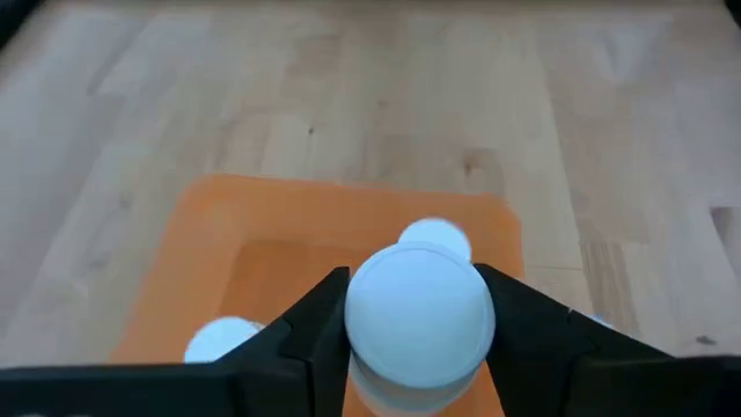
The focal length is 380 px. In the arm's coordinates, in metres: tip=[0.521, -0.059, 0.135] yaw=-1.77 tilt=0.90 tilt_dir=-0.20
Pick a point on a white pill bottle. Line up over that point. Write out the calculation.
White pill bottle: pixel (419, 315)
Where the gripper would land: (408, 277)
Gap right in the image ≈ 0.001 m
Gap up in the image ≈ -0.016 m
Image right, in the arm's axes = (cos(yaw), sin(yaw)) = (cos(-1.77), sin(-1.77)) = (-0.198, -0.980)
Image up, in the arm's axes = (-sin(yaw), cos(yaw)) = (0.980, -0.198)
Move = gap right × image right + gap up × image up = 0.001 × (-0.198, -0.980) + (-0.016) × (0.980, -0.198) = (-0.016, 0.002) m
Target = tip + move = (0.521, -0.059) + (-0.016, 0.002) = (0.505, -0.057) m
Distance to move = √((-0.016)² + 0.002²) = 0.016 m
Lined up already (within 0.02 m)? 0.016 < 0.02, so yes
